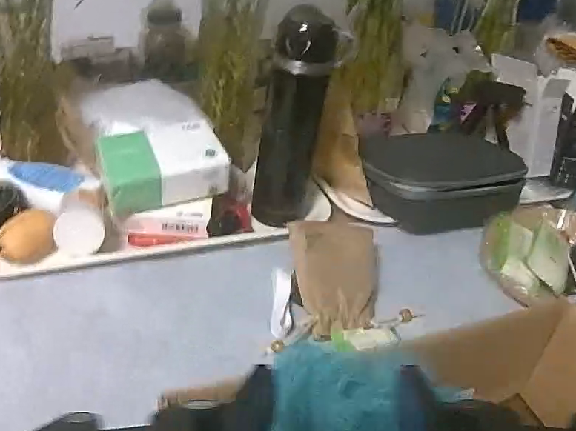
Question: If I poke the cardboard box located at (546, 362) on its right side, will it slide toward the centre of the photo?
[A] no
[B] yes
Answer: B

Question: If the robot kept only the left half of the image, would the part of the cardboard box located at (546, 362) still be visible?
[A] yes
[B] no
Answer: B

